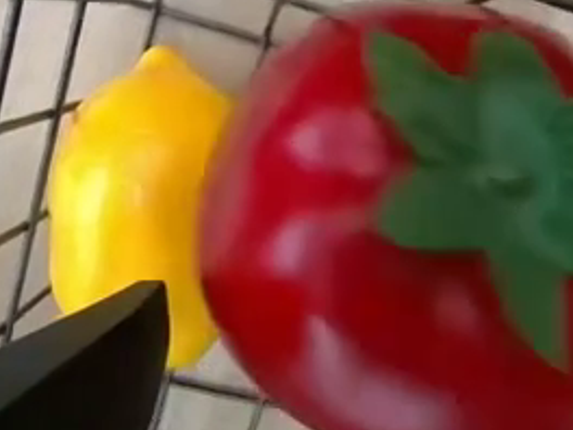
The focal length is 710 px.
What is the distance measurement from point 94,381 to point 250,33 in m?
0.12

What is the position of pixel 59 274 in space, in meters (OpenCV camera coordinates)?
(-0.047, 0.012, 0.149)

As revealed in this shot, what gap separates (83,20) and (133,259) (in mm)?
69

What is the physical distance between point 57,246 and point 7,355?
70 millimetres

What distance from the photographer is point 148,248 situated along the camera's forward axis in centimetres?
14.6

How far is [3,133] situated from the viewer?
18.7 centimetres

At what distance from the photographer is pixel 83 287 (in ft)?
0.48

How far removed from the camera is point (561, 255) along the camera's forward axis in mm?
84

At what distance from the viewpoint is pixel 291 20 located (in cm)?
18.0

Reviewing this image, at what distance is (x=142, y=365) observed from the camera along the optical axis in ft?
0.32

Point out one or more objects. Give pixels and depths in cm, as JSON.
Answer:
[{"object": "lemons", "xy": [129, 196], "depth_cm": 14.4}]

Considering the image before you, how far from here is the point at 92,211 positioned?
0.14 meters

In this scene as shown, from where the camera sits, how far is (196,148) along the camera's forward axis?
148mm

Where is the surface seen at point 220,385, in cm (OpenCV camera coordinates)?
(-1.9, 5.1, 21.4)
